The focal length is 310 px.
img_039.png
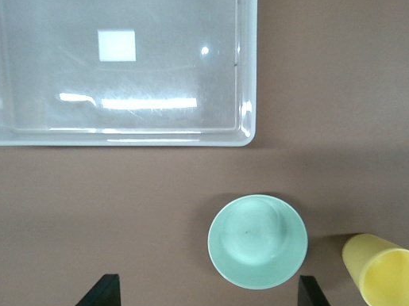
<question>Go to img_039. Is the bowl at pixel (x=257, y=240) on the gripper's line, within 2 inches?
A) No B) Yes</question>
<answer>A) No</answer>
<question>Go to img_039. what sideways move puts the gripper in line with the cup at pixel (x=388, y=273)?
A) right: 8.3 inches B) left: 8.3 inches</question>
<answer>A) right: 8.3 inches</answer>
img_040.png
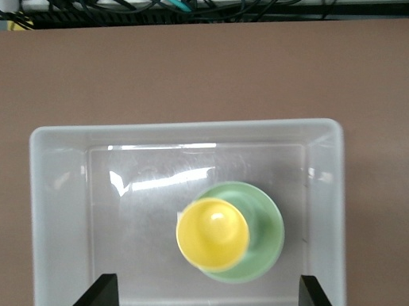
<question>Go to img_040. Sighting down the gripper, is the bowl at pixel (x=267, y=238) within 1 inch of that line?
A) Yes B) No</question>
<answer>B) No</answer>
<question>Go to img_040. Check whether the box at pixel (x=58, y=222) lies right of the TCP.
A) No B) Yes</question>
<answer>A) No</answer>
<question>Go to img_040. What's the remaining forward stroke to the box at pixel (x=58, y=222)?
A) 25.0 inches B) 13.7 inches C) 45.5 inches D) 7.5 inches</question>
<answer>D) 7.5 inches</answer>
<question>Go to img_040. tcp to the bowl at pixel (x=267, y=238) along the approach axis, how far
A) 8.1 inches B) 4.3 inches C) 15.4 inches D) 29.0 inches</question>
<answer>A) 8.1 inches</answer>
